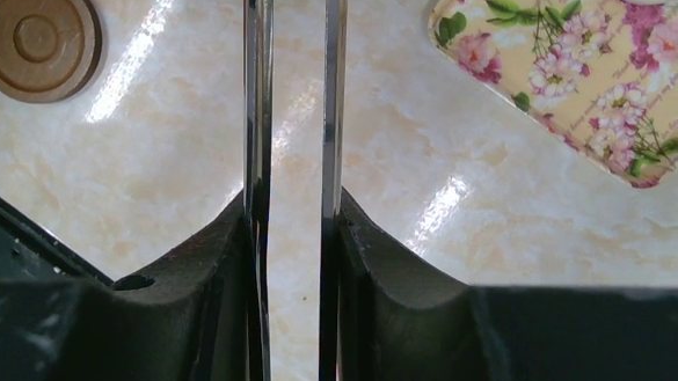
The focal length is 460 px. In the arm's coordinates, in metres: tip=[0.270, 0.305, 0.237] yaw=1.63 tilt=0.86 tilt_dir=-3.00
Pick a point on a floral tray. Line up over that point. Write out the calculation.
Floral tray: pixel (524, 17)
Where the gripper would land: (325, 153)
Error right in the image ≈ 0.152 m
Error up in the image ≈ 0.106 m
Image right, in the arm's axes = (cos(yaw), sin(yaw)) = (cos(1.63), sin(1.63)) = (-0.059, 0.998)
Image up, in the arm's axes = (-sin(yaw), cos(yaw)) = (-0.998, -0.059)
Move = error right × image right + error up × image up = 0.152 × (-0.059, 0.998) + 0.106 × (-0.998, -0.059) = (-0.115, 0.145) m
Target = tip + move = (0.270, 0.305) + (-0.115, 0.145) = (0.155, 0.450) m
Distance to move = √((-0.115)² + 0.145²) = 0.185 m
Lined up before the move (within 0.02 m)? 0.185 ≥ 0.02, so no
